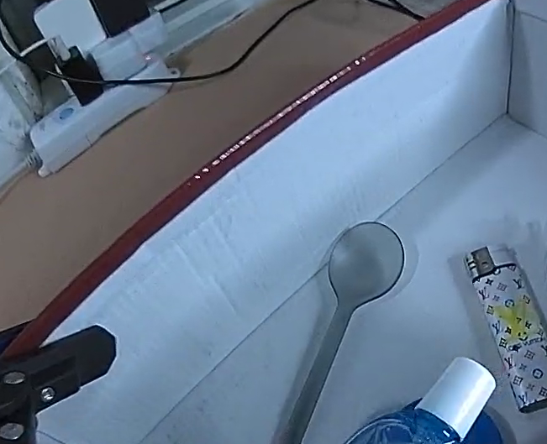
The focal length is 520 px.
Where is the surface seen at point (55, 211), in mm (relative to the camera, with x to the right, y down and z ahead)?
(-162, -14, 365)

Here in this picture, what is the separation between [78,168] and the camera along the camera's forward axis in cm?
39.0

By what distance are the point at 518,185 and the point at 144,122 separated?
0.28 m

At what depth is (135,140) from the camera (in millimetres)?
388

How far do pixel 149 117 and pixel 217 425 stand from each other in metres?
0.26

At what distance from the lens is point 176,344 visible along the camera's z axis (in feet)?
0.71

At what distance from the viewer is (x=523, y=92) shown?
10.94 inches

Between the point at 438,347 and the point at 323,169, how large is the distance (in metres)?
0.09

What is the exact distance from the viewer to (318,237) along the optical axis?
0.25 meters

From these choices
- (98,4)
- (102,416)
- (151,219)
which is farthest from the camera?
(98,4)

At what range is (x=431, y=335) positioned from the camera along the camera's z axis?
0.22 meters

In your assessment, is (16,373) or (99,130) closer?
(16,373)

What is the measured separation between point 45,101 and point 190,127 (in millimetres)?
168

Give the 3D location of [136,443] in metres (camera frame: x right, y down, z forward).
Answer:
(-0.070, 0.101, 0.228)

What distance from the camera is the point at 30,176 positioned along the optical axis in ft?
1.34

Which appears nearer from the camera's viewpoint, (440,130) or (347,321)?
(347,321)

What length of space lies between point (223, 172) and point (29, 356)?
0.09 meters

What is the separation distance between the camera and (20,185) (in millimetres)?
405

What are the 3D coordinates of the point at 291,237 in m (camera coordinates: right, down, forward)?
(0.008, 0.007, 0.233)

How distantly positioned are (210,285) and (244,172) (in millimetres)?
51

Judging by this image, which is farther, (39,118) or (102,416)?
(39,118)

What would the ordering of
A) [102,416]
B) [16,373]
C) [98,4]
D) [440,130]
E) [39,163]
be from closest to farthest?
[16,373] < [102,416] < [440,130] < [98,4] < [39,163]

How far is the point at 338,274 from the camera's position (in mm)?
247
